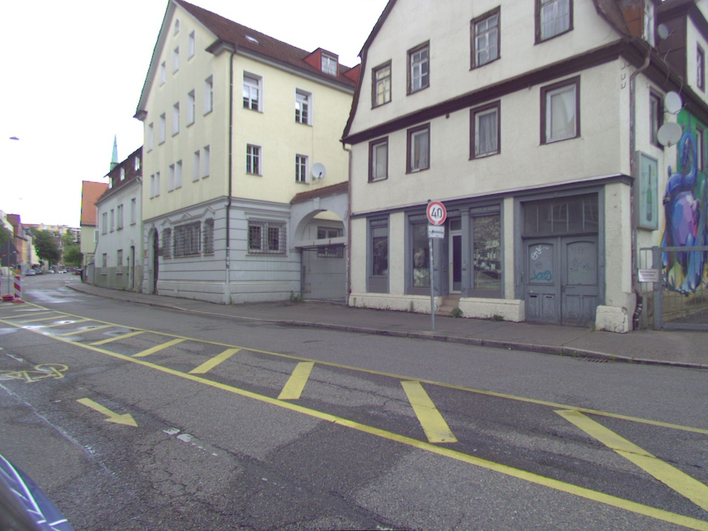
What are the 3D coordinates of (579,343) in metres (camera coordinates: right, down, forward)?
(4.72, 1.58, 9.03)

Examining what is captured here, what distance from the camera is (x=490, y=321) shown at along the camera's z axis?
1249cm

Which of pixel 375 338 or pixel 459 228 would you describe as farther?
pixel 459 228

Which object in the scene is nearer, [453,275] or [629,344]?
[629,344]

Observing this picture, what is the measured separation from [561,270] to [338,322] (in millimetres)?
6358

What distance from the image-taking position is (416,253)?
50.7ft

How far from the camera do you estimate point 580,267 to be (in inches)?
442

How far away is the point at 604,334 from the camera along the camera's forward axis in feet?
32.4

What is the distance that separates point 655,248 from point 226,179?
51.8ft

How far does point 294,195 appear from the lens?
21.3 metres

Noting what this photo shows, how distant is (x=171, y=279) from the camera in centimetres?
2435

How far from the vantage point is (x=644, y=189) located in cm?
1079

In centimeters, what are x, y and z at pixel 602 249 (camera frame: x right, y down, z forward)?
(611, -38, 1059)

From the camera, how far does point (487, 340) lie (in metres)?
9.55

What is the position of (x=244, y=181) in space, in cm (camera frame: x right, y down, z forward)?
(-484, -359, 1965)

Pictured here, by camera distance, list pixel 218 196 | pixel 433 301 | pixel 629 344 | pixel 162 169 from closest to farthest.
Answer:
pixel 629 344 < pixel 433 301 < pixel 218 196 < pixel 162 169

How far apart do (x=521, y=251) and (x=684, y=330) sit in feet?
13.8

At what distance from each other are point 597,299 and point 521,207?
309cm

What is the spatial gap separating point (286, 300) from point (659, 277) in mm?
15005

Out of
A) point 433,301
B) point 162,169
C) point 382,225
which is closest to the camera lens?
point 433,301

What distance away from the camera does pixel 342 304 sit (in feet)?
63.1

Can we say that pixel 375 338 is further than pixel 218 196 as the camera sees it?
No

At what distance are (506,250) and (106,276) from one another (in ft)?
112
